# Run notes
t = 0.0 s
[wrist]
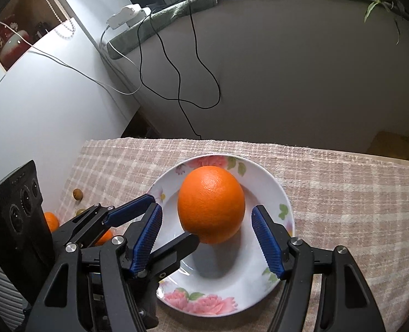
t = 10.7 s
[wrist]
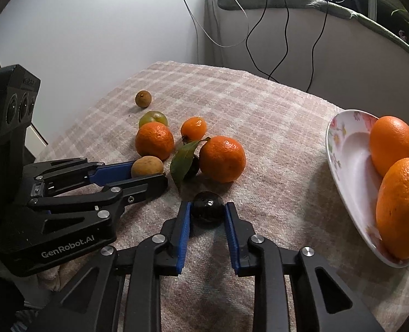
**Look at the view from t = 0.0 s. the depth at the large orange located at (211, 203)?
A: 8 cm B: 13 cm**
B

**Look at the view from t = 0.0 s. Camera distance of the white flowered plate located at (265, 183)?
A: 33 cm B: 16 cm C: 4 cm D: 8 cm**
B

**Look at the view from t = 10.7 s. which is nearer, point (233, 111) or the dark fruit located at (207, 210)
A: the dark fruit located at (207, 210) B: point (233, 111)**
A

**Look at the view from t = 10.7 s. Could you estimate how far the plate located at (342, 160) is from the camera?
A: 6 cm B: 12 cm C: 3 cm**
B

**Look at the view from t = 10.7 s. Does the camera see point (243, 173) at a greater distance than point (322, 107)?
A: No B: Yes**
A

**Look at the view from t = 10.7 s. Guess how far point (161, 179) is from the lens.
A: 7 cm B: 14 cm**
B

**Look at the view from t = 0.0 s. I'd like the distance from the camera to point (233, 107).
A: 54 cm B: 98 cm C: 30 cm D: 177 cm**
A

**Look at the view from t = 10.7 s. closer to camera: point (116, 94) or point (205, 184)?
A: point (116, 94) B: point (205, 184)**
B

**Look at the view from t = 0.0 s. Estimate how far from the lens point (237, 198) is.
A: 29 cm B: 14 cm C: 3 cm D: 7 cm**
B

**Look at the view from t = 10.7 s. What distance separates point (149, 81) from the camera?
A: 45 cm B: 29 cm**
B

